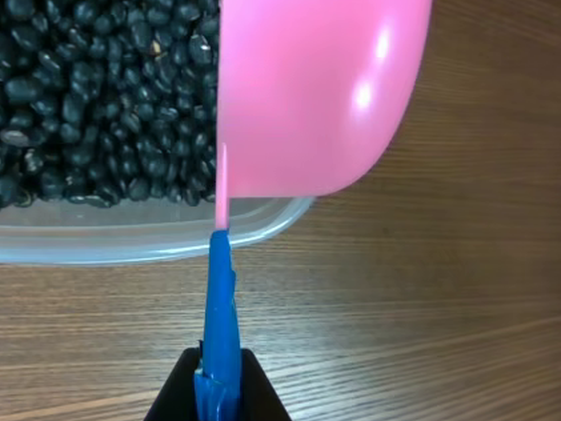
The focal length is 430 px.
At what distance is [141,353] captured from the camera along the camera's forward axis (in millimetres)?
222

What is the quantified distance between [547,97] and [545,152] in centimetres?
4.2

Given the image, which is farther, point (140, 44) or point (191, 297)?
point (191, 297)

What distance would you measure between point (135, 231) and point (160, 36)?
75 mm

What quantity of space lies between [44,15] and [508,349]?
41.3 centimetres

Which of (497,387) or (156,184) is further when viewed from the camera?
(497,387)

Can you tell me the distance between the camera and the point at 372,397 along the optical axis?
0.32 m

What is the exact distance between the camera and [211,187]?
0.18 metres

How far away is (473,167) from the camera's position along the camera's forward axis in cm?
32.6

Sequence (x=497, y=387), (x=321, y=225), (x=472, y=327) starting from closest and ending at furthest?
(x=321, y=225), (x=472, y=327), (x=497, y=387)

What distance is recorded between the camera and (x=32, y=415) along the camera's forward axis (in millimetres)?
198

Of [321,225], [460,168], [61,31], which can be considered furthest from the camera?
[460,168]

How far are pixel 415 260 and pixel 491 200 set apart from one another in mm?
80

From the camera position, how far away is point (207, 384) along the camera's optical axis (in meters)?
0.07

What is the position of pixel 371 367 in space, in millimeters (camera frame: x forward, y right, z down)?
(312, 62, 109)

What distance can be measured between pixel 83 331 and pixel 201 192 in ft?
0.32

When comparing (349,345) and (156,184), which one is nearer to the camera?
(156,184)

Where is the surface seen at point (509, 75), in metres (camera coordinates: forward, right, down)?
(0.327, 0.159, -0.095)

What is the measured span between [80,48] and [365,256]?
0.21 meters

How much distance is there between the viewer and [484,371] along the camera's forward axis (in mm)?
381

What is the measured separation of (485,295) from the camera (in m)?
0.36

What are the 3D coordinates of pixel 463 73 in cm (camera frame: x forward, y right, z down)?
(30.3, 11.8, -9.0)

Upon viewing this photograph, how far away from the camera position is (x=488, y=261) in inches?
13.98
